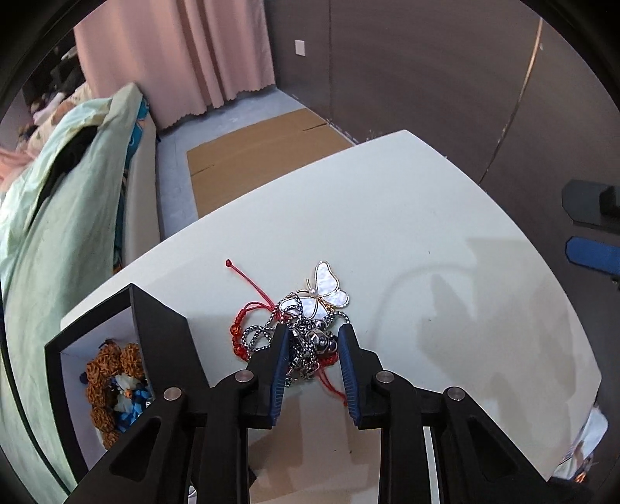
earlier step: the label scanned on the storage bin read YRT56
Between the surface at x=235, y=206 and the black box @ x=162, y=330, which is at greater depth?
the surface at x=235, y=206
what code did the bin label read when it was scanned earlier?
YRT56
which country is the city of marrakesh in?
morocco
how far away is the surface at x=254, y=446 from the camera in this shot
~10.7 centimetres
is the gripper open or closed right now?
partly open, with a gap between the jaws
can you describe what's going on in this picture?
a gripper is reaching toward a tangle of jewelry on a white table, with silver chains, red cord and a white butterfly piece. a black box with brown and blue things inside sits to the left. behind the table there's a bed, a pink curtain and some cardboard on the floor.
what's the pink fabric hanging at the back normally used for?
covering a window or doorway
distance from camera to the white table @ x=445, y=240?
~15.7 centimetres
